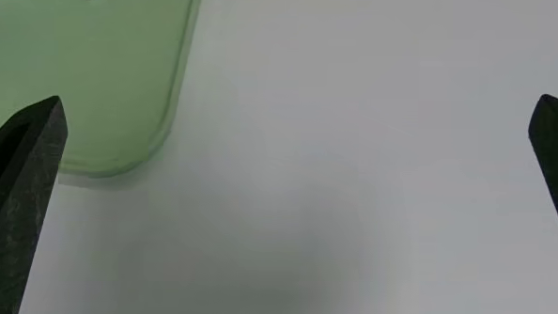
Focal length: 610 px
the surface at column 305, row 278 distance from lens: 26.6 centimeters
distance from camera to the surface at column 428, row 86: 29.9 centimeters
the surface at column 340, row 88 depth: 29.9 centimeters
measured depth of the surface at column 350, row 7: 31.6 centimeters
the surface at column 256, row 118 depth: 29.4 centimeters
